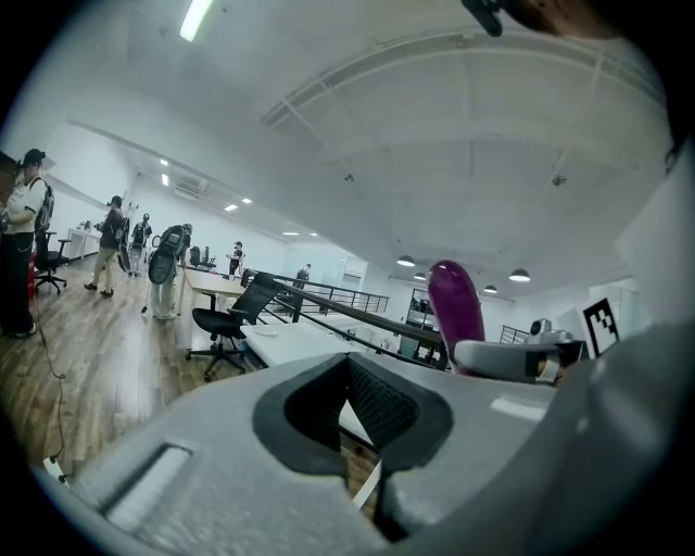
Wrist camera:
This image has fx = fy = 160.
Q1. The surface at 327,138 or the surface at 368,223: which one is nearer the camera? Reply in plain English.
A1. The surface at 327,138 is in front.

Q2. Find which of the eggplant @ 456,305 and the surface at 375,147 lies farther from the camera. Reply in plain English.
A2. The surface at 375,147 is deeper.

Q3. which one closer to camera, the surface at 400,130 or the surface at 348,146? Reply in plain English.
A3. The surface at 400,130 is closer to the camera.

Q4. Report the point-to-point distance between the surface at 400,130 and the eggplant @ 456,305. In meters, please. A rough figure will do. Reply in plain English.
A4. Straight line: 3.1 m.

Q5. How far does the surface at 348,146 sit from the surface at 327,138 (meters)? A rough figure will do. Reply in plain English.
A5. The distance is about 0.4 m.

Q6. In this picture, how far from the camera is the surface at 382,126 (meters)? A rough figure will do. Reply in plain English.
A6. I'd estimate 2.0 m.

